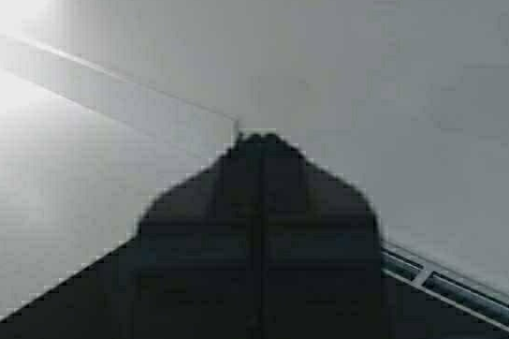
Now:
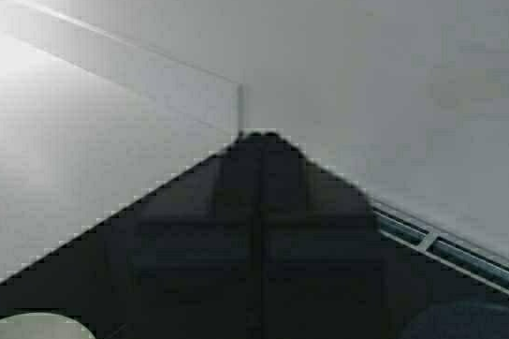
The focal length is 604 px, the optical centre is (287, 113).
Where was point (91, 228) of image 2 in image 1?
[90, 265]
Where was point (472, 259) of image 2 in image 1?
[472, 297]
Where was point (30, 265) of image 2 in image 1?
[30, 302]
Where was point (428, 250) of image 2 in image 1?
[427, 287]
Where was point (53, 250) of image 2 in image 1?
[53, 287]
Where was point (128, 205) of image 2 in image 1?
[127, 243]
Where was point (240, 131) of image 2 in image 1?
hidden
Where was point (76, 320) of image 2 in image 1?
out of view
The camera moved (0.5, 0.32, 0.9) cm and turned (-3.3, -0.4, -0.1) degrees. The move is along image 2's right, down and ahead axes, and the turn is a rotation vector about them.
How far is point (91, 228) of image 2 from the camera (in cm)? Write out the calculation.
Match in image 1: (90, 265)
Lens distortion: small
Without the rotation = (90, 265) rotated by (3.3, 0.4, 0.1) degrees = (97, 228)
Disparity in x = 97 - 91 = 6 px, too small to triangulate
Depth by eye ≈ 83.4 cm
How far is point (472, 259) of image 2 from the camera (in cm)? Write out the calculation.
Match in image 1: (472, 297)
Lens distortion: small
Without the rotation = (472, 297) rotated by (3.3, 0.4, 0.1) degrees = (473, 260)
Disparity in x = 473 - 472 = 1 px, too small to triangulate
Depth by eye ≈ 81.2 cm
